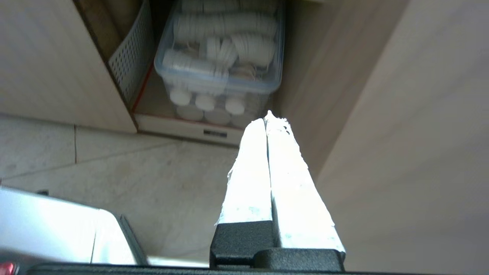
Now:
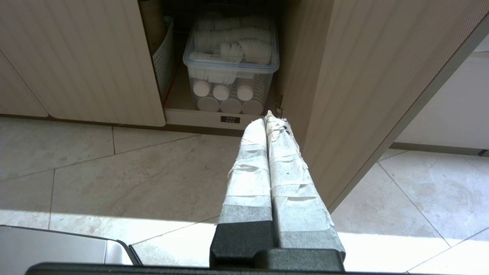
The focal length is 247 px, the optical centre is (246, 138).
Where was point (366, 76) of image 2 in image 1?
[413, 255]
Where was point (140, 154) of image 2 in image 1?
[107, 165]
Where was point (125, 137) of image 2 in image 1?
[89, 140]
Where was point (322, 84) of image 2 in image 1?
[334, 173]
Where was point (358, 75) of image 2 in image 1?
[397, 235]
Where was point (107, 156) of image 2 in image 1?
[66, 166]
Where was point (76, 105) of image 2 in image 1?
[21, 104]
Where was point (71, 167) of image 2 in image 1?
[21, 178]
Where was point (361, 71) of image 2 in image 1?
[406, 237]
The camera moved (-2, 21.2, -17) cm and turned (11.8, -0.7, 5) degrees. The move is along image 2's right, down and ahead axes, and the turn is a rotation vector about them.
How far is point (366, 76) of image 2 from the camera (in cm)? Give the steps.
In image 1: (413, 255)
Lens distortion: small
Corrected for the turn = (413, 255) rotated by (-11.8, 0.7, -5) degrees = (452, 308)
Disparity in y = 308 - 76 = 232 px
Pixels from centre = 308 - 138 = 170 px
Depth = (focal length * move down - pixels from centre * move ahead) / disparity = (247 * 21.2 - 170 * (-17)) / 232 = (5236.4 - (-2890)) / 232 = 8126.4 / 232 = 35.0 cm
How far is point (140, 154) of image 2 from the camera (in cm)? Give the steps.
In image 1: (107, 165)
Lens distortion: small
Corrected for the turn = (107, 165) rotated by (-11.8, 0.7, -5) degrees = (109, 231)
Disparity in y = 231 - 154 = 77 px
Pixels from centre = 231 - 138 = 93 px
Depth = (focal length * move down - pixels from centre * move ahead) / disparity = (247 * 21.2 - 93 * (-17)) / 77 = (5236.4 - (-1581)) / 77 = 6817.4 / 77 = 88.5 cm
